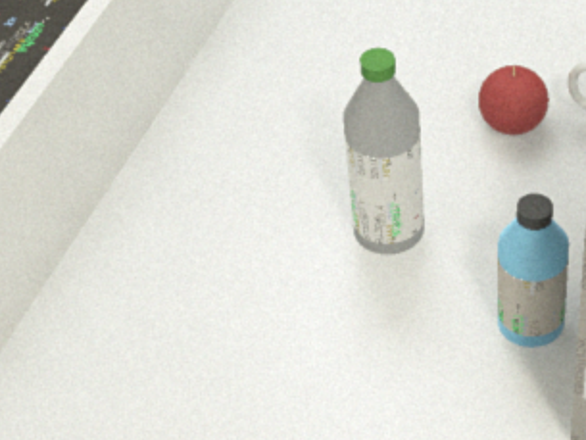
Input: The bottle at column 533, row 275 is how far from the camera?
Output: Measured from the camera, the bottle at column 533, row 275 is 1.27 m away.
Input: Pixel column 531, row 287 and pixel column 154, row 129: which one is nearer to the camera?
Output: Pixel column 531, row 287 and pixel column 154, row 129 differ in depth, and the closer of them is pixel column 531, row 287.
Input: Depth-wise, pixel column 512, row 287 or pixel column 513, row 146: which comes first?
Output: In the depth comparison of pixel column 512, row 287 and pixel column 513, row 146, the closer one is pixel column 512, row 287.
